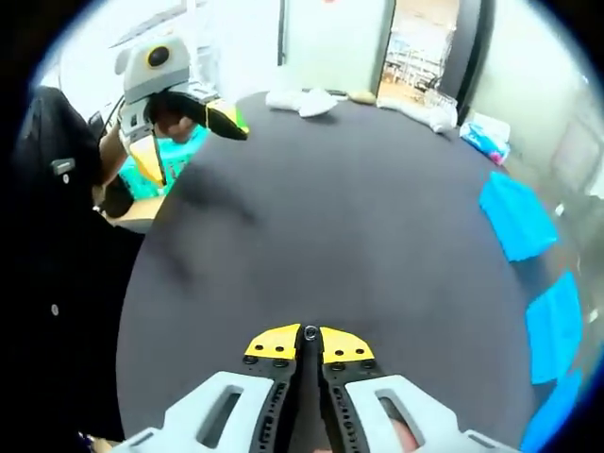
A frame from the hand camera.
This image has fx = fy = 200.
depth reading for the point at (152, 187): 110.1 cm
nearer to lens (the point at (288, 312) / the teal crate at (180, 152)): The point at (288, 312)
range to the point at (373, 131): 29.9 cm
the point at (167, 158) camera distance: 95.6 cm
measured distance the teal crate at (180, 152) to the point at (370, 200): 125.9 cm
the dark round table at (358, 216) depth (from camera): 18.4 cm
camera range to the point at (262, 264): 14.9 cm
